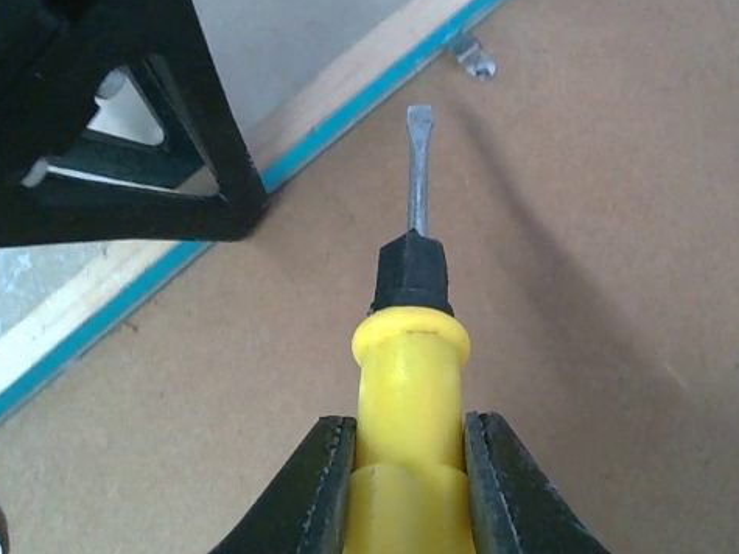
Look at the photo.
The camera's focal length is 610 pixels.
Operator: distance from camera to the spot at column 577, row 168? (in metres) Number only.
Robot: 0.158
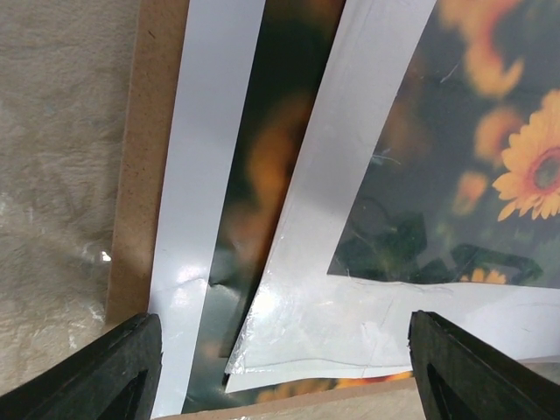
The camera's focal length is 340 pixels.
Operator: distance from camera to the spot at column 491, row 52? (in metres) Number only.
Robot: 0.112
